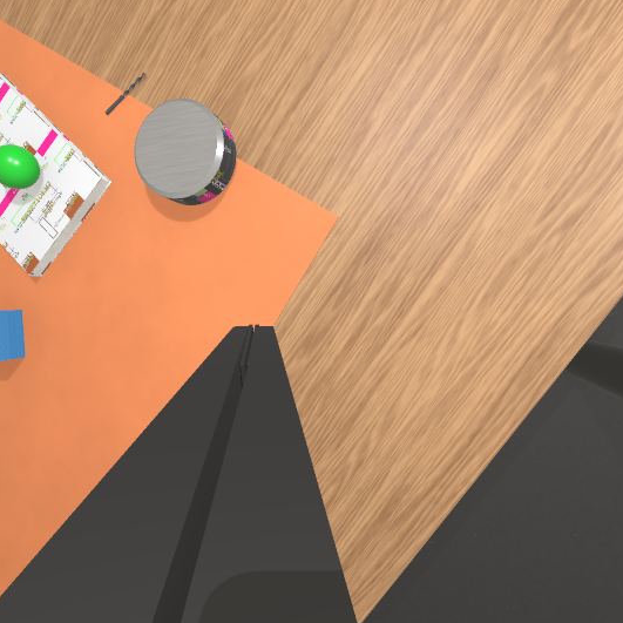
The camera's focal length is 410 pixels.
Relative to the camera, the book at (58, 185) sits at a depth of 393 mm.
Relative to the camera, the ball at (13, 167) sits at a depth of 363 mm.
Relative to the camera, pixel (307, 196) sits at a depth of 356 mm.
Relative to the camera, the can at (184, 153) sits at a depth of 341 mm.
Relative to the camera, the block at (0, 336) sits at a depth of 400 mm.
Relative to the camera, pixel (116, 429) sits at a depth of 403 mm.
